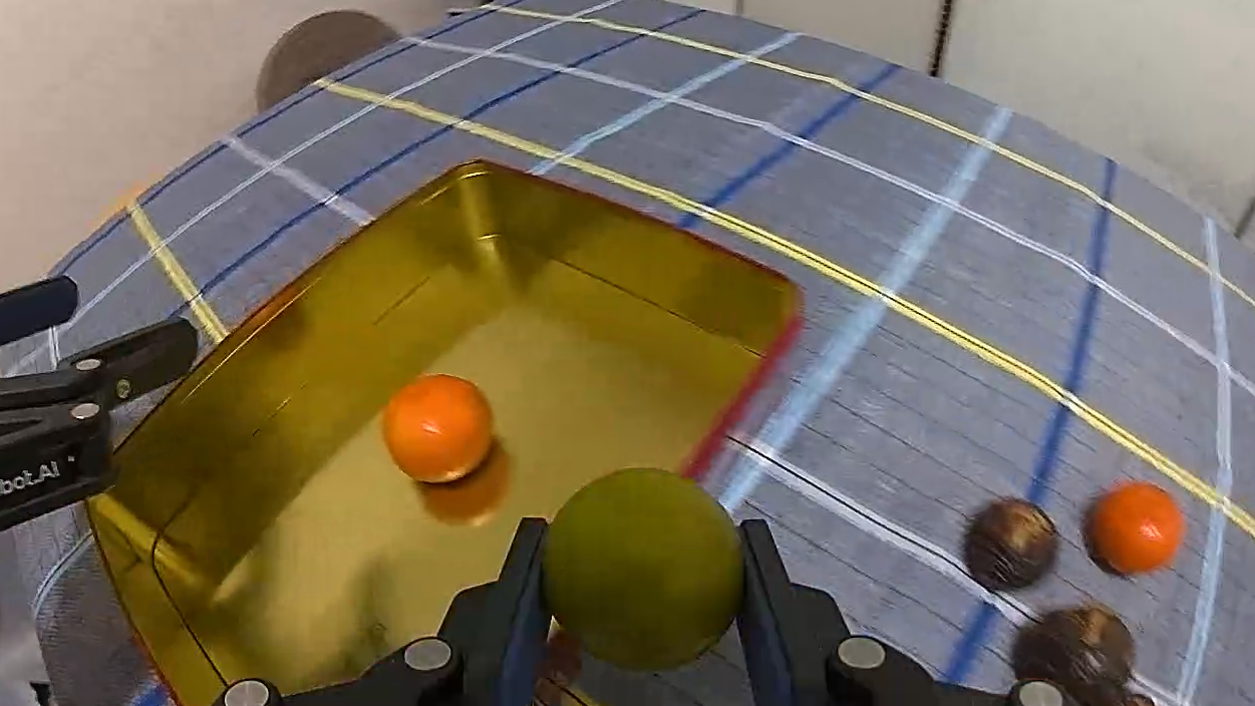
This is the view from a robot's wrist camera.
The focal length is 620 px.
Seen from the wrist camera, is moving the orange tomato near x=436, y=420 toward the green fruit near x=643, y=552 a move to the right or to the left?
right
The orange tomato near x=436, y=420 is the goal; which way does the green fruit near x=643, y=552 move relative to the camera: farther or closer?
farther
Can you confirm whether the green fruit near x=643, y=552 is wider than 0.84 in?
Yes
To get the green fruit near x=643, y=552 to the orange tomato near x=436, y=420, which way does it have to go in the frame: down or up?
up
